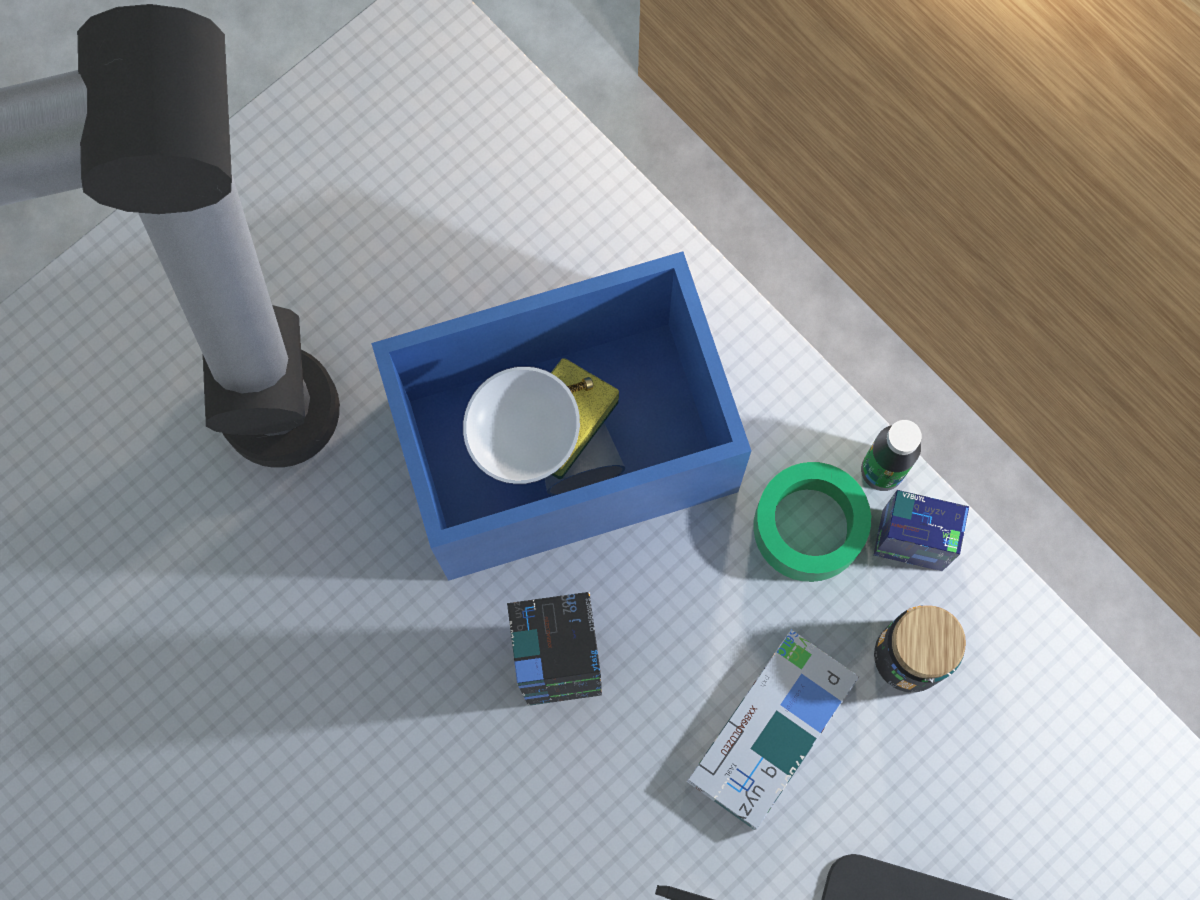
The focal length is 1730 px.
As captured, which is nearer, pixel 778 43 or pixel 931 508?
pixel 931 508

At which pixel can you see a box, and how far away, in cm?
(555,648), 148.8 cm

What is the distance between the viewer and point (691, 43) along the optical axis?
238.3cm

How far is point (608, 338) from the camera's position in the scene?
174.3 centimetres

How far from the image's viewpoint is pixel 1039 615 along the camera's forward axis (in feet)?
5.535

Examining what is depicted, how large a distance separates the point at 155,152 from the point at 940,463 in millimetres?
1665

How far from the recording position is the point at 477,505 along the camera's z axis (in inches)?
67.53

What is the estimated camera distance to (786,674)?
1.646 metres

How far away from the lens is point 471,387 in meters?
1.745

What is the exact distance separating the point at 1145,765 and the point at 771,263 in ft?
3.672

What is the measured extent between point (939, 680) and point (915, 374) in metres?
1.011

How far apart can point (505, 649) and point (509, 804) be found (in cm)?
14.8

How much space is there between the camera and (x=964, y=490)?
97.86 inches

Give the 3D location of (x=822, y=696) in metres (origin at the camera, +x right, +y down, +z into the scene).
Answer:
(0.211, 0.234, 1.641)

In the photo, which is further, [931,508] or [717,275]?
[717,275]

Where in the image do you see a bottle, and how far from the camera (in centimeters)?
[892,455], 161.1 centimeters

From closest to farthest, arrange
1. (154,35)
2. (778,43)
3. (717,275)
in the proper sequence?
(154,35) → (717,275) → (778,43)

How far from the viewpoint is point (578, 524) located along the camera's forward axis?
5.353ft

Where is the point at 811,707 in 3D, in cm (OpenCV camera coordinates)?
(20.0, 24.4, 163.8)
